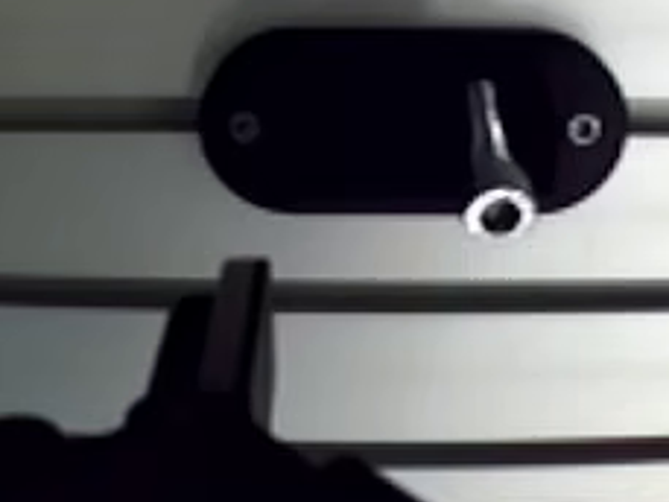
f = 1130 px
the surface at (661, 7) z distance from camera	26.5 cm
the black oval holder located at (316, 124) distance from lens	25.9 cm
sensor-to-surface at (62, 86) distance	27.5 cm
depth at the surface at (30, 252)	29.4 cm
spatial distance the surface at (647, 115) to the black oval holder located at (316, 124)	8.8 cm
